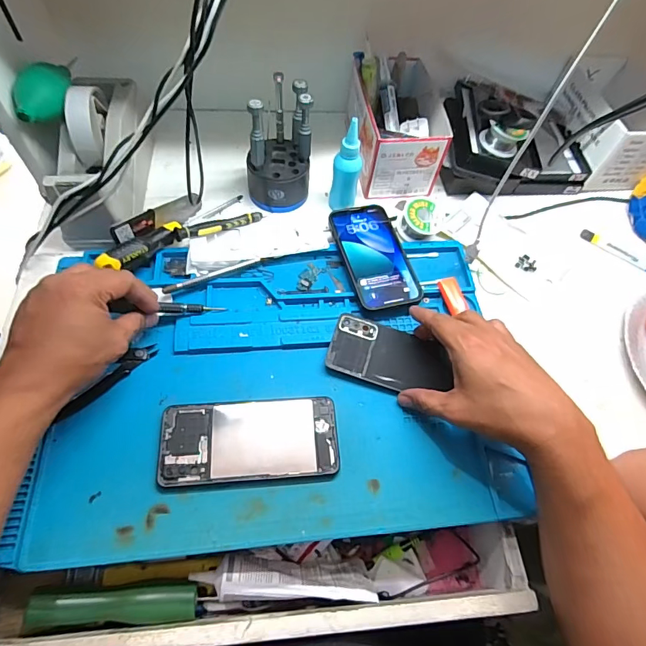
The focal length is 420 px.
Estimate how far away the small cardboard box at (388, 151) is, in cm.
58.2
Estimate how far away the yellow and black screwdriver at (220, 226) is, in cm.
51.0
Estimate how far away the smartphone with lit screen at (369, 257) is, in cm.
50.5
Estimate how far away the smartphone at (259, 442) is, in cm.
39.4
